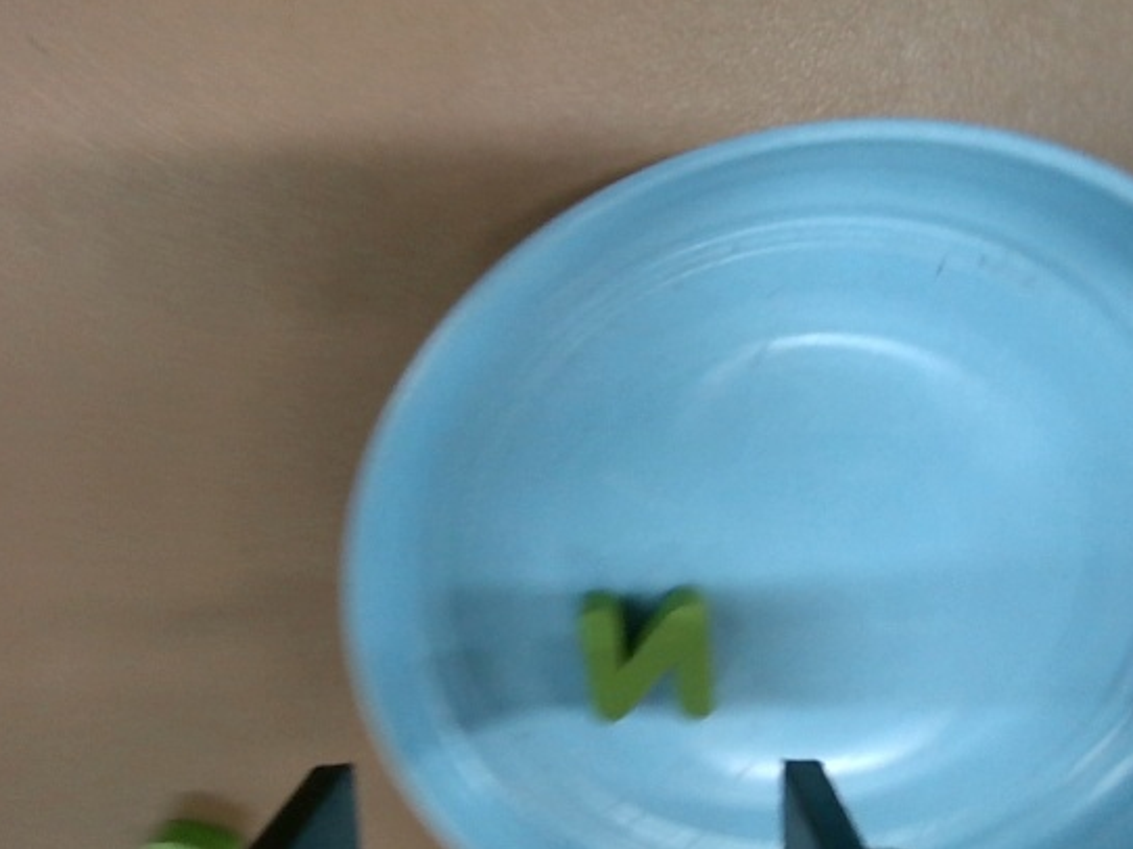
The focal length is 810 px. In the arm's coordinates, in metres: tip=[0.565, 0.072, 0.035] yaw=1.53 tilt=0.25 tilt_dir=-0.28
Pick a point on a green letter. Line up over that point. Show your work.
Green letter: pixel (674, 643)
Going straight down, the gripper lands at: (583, 686)
Error right in the picture ≈ 0.021 m
Error up in the picture ≈ 0.017 m
Picture right, in the arm's axes = (cos(yaw), sin(yaw)) = (cos(1.53), sin(1.53)) = (0.041, 0.999)
Picture up, in the arm's axes = (-sin(yaw), cos(yaw)) = (-0.999, 0.041)
Move = error right × picture right + error up × picture up = 0.021 × (0.041, 0.999) + 0.017 × (-0.999, 0.041) = (-0.016, 0.022) m
Target = tip + move = (0.565, 0.072) + (-0.016, 0.022) = (0.549, 0.094) m
Distance to move = √((-0.016)² + 0.022²) = 0.027 m
Lined up already (within 0.02 m)? 0.027 ≥ 0.02, so no
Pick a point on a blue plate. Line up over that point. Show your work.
Blue plate: pixel (920, 389)
Going straight down, the gripper lands at: (583, 686)
Error right in the picture ≈ 0.071 m
Error up in the picture ≈ 0.073 m
Picture right, in the arm's axes = (cos(yaw), sin(yaw)) = (cos(1.53), sin(1.53)) = (0.041, 0.999)
Picture up, in the arm's axes = (-sin(yaw), cos(yaw)) = (-0.999, 0.041)
Move = error right × picture right + error up × picture up = 0.071 × (0.041, 0.999) + 0.073 × (-0.999, 0.041) = (-0.070, 0.074) m
Target = tip + move = (0.565, 0.072) + (-0.070, 0.074) = (0.495, 0.146) m
Distance to move = √((-0.070)² + 0.074²) = 0.102 m
Lined up already (within 0.02 m)? 0.102 ≥ 0.02, so no
